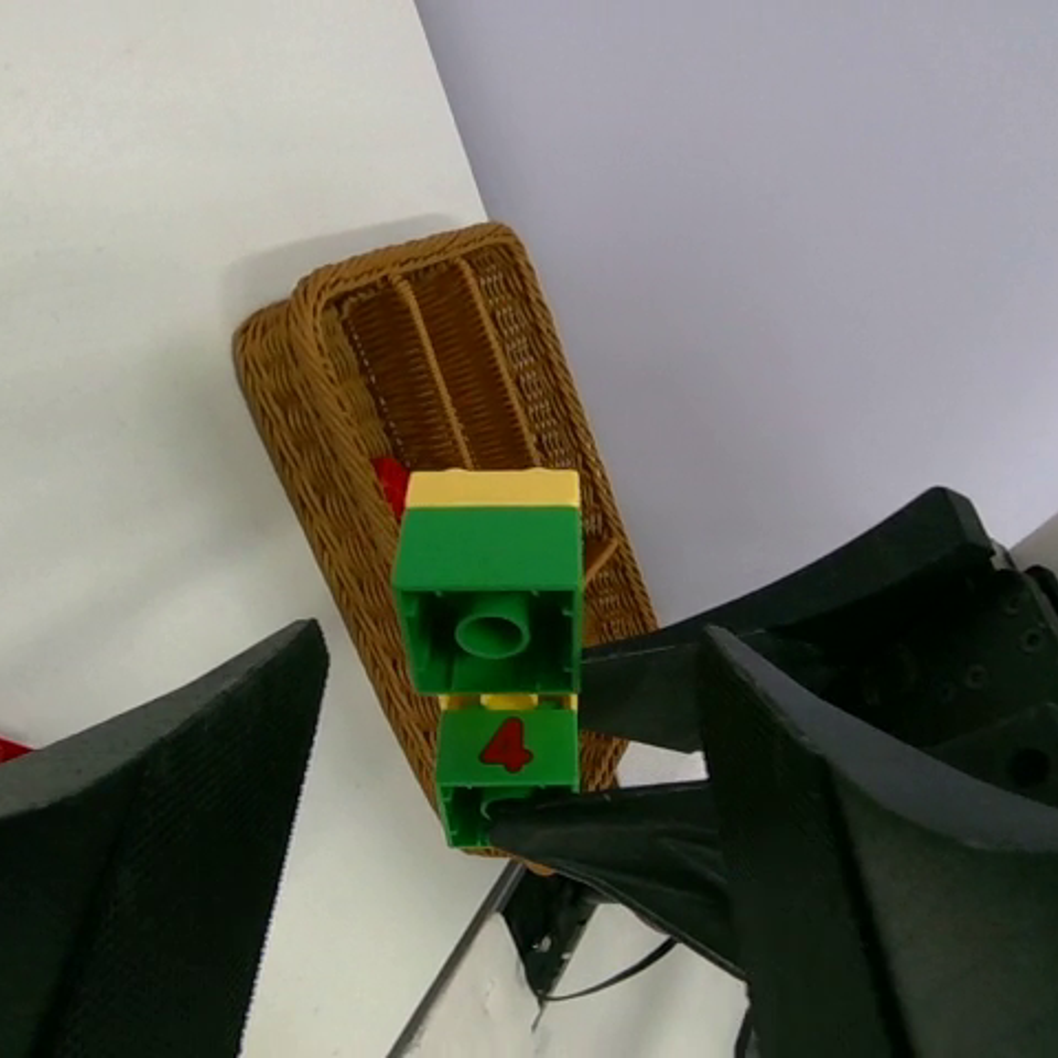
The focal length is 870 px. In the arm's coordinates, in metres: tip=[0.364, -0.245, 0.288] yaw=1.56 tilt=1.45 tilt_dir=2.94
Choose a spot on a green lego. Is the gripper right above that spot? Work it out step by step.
Green lego: pixel (486, 583)
Spot straight below the gripper: (499, 637)
Gap right in the picture ≈ -0.012 m
Gap up in the picture ≈ 0.004 m
Picture right, in the arm's axes = (cos(yaw), sin(yaw)) = (cos(1.56), sin(1.56)) = (0.011, 1.000)
Picture up, in the arm's axes = (-sin(yaw), cos(yaw)) = (-1.000, 0.011)
Move = gap right × picture right + gap up × picture up = -0.012 × (0.011, 1.000) + 0.004 × (-1.000, 0.011) = (-0.004, -0.012) m
New position = tip + move = (0.364, -0.245) + (-0.004, -0.012) = (0.360, -0.257) m
Distance to move = √((-0.004)² + (-0.012)²) = 0.013 m
Lined up (within 0.02 m)? 0.013 < 0.02, so yes
